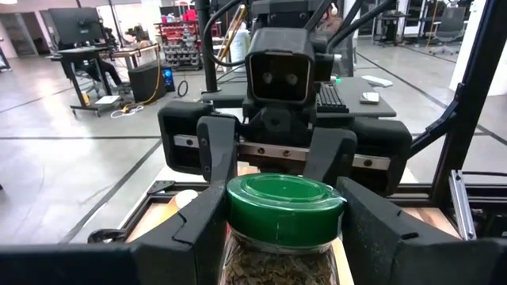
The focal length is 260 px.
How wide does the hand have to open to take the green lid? approximately 37mm
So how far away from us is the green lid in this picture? approximately 79mm
